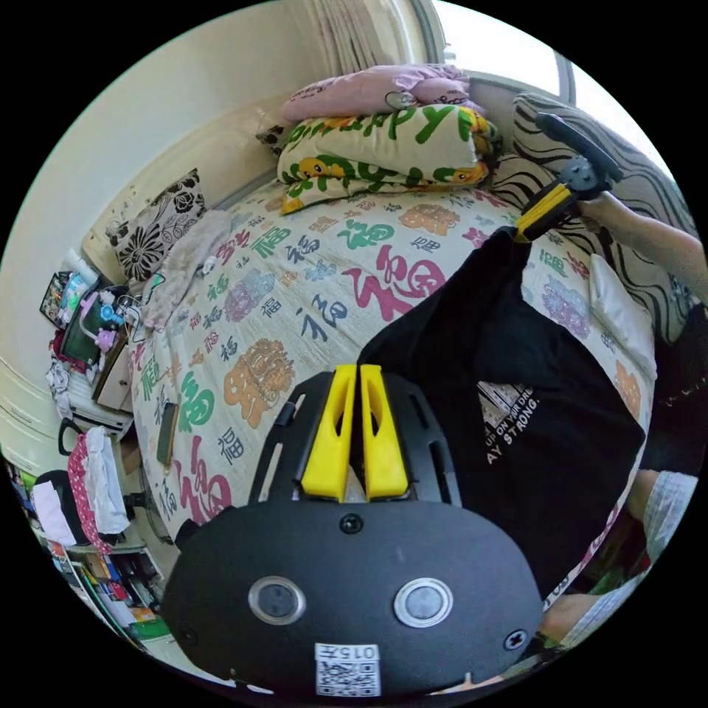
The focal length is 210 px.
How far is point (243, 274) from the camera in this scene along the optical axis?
59.2 cm

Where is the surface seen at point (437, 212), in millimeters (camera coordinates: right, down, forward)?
(271, -489, 546)

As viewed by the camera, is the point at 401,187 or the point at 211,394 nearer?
the point at 211,394

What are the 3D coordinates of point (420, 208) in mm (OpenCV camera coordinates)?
(219, -519, 569)

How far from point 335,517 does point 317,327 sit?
0.42m

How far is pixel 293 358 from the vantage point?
0.42 metres

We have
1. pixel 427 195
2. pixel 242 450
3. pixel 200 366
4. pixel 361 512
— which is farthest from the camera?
pixel 427 195

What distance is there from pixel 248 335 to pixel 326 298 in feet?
0.73

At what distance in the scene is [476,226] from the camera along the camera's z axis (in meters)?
0.50

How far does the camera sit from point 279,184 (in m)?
0.89

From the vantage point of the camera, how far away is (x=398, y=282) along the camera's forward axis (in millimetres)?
446

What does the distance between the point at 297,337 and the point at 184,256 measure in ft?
2.77

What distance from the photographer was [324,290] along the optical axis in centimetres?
47.8

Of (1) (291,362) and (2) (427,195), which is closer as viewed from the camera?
(1) (291,362)

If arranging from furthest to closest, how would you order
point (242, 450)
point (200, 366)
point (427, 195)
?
point (427, 195) → point (200, 366) → point (242, 450)

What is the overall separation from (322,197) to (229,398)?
0.78 m

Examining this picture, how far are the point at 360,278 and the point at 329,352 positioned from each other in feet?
0.65

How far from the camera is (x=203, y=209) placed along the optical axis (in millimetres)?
778

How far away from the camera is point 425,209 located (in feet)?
1.84

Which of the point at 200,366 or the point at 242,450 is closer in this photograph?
the point at 242,450

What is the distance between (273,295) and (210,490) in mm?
511

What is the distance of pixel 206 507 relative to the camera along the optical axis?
1.102 feet

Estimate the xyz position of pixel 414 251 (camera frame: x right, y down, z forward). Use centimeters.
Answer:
(15.2, -28.5, 48.0)
